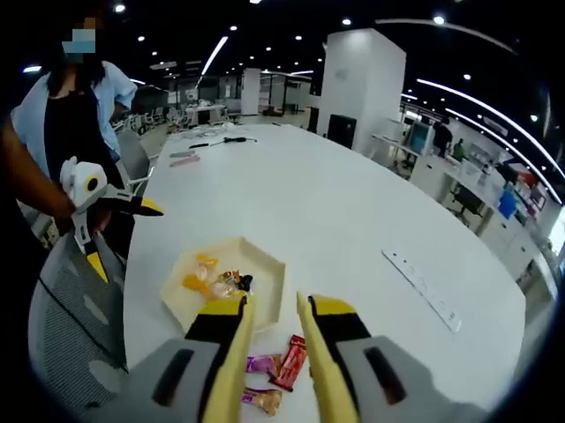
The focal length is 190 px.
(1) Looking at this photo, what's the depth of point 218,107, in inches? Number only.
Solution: 170.5
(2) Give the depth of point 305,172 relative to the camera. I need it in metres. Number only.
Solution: 0.734
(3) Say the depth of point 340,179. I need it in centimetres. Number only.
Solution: 71.2
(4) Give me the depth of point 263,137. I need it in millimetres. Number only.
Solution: 1169
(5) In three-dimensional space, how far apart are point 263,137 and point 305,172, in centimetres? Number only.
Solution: 59.6
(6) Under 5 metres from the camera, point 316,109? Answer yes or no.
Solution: Yes
